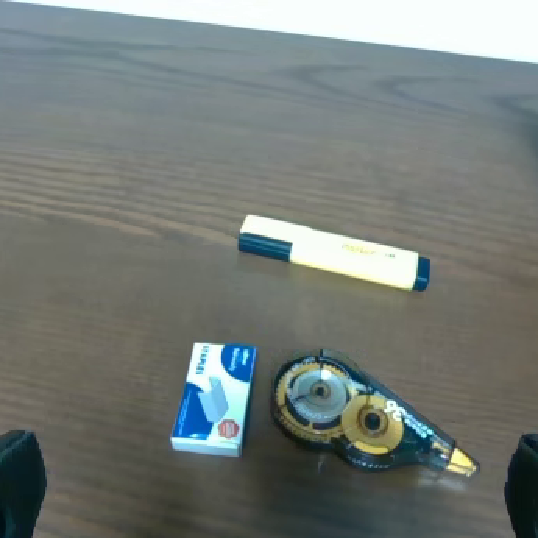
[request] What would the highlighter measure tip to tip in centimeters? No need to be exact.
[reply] 12 cm.
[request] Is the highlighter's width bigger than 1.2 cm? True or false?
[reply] True.
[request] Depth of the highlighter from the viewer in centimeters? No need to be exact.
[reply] 30 cm.
